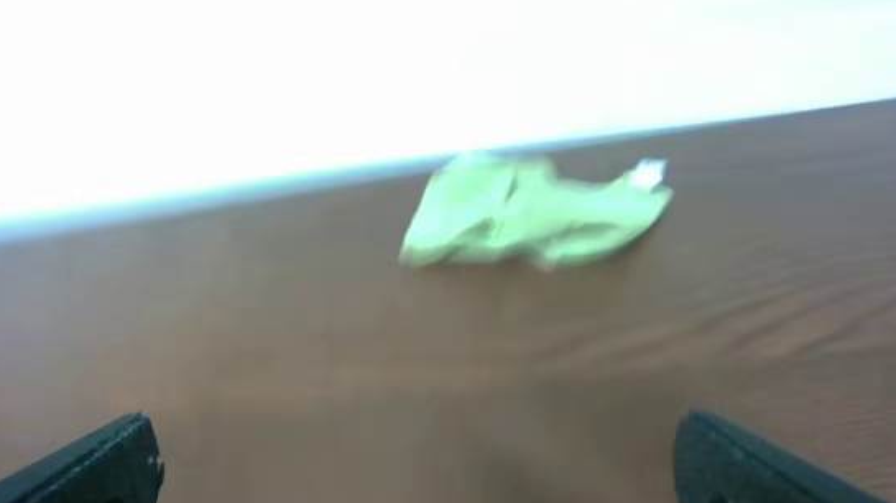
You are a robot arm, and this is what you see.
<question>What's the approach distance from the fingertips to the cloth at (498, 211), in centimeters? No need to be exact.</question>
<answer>40 cm</answer>
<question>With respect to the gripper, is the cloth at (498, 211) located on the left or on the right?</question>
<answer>right</answer>
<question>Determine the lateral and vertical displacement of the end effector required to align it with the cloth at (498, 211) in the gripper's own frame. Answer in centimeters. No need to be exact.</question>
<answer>right by 8 cm, down by 9 cm</answer>
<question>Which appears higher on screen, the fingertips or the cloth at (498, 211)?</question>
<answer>the cloth at (498, 211)</answer>
